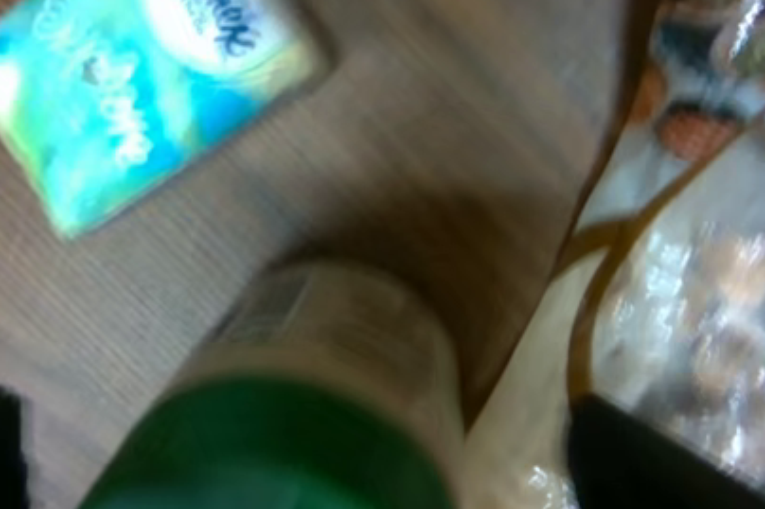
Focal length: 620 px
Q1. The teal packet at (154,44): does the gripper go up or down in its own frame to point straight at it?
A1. up

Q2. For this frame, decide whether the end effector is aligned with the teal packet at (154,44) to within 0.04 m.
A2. no

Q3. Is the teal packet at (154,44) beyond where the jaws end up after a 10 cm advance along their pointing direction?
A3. no

